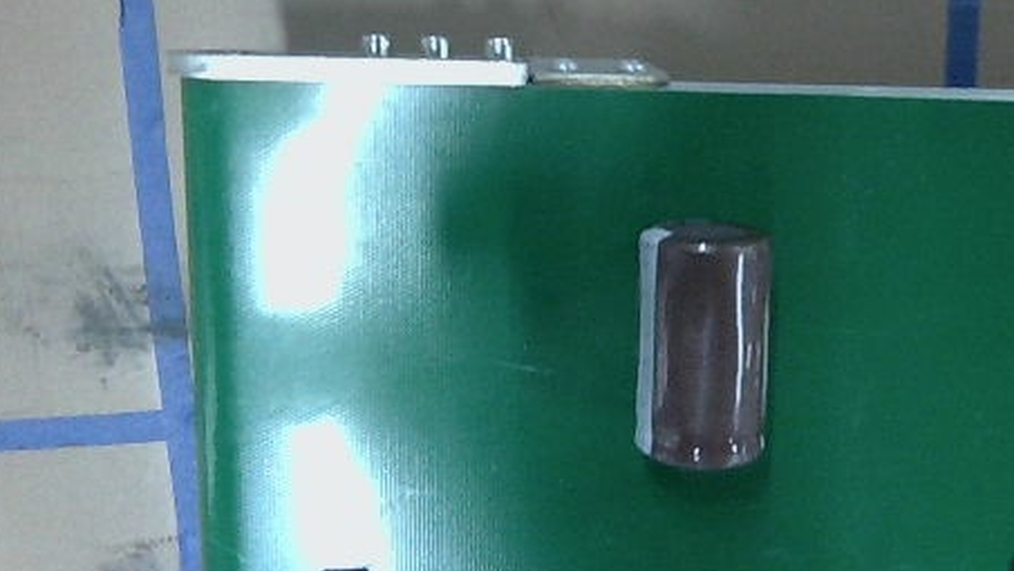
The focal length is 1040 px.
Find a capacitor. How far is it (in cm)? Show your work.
Pixel: (708, 272)
Opposite edges: (700, 469), (707, 222)
Size in the image = √((707 - 700)² + (469 - 222)²) = 247 px
True size ≈ 5.9 cm
Distance from the camera = focal length · true size / size in the image = 1040 · 5.9 / 247 = 24.8 cm
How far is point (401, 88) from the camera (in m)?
0.239
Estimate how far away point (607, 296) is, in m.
0.252
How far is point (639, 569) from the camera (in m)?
0.262
